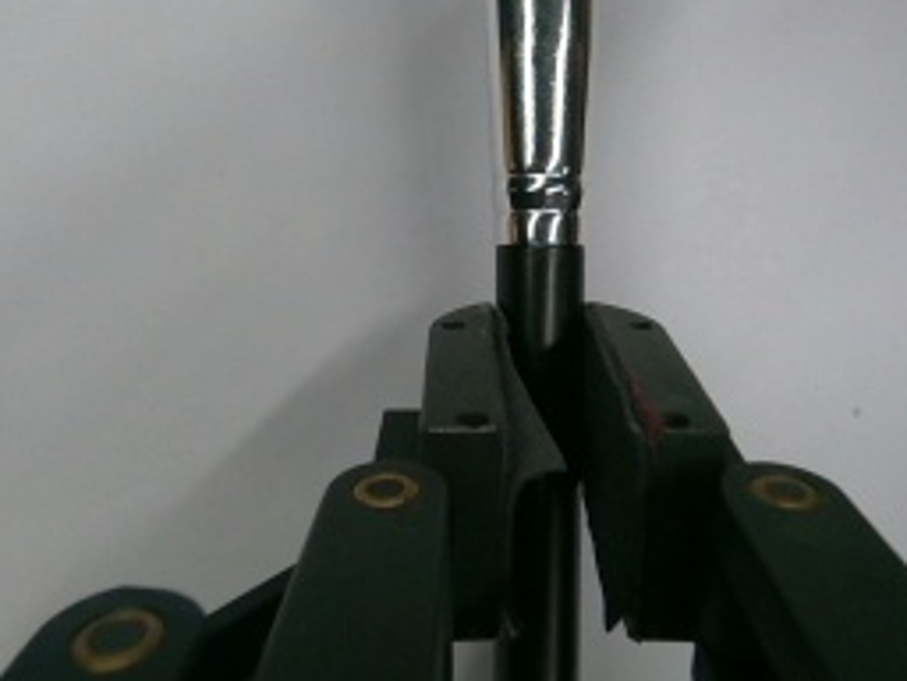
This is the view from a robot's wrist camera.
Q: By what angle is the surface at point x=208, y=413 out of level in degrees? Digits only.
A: 0
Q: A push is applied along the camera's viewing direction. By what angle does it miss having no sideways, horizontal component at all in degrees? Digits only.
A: 10
